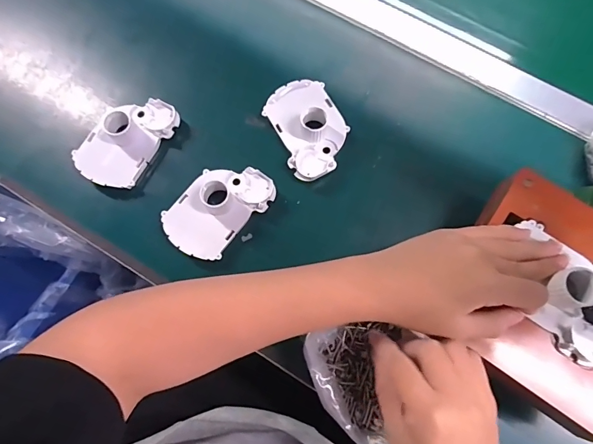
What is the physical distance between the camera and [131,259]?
378 millimetres

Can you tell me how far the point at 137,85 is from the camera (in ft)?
1.394

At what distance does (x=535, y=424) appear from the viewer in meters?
0.351

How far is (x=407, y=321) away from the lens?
0.272 metres

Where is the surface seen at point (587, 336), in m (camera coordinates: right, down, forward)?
(0.210, 0.083, 0.289)

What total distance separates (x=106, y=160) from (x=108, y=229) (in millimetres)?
66

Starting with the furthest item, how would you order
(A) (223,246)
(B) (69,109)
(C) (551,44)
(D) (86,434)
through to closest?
(C) (551,44)
(B) (69,109)
(A) (223,246)
(D) (86,434)

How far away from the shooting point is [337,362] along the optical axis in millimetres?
327

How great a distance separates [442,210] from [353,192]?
0.086 metres

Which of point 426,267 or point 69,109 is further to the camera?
point 69,109

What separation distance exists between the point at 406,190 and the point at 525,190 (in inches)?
4.10

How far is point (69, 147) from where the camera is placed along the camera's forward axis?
0.403 m

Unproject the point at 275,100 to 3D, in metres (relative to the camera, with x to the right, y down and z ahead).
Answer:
(-0.021, -0.124, 0.408)

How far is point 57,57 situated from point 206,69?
162mm

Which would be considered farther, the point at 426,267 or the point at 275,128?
the point at 275,128

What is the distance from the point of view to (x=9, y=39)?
0.440 metres

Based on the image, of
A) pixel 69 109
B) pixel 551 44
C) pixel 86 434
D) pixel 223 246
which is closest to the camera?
pixel 86 434

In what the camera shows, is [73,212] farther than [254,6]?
No

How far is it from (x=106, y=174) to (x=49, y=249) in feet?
0.297

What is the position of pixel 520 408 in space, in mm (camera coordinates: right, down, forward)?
(200, 166, 357)

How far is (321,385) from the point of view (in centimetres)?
31.0

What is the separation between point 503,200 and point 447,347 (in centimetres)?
12.7

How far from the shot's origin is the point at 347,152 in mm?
402
